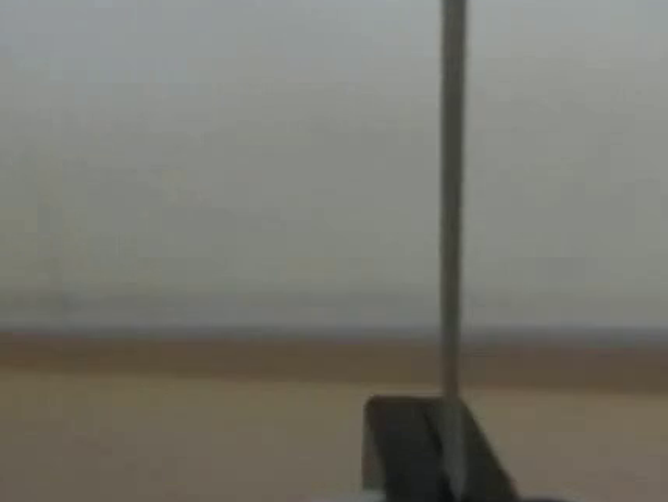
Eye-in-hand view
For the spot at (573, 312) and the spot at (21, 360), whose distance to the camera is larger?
the spot at (21, 360)
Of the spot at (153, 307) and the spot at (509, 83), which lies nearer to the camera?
the spot at (509, 83)
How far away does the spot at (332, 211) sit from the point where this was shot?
approximately 0.301 m
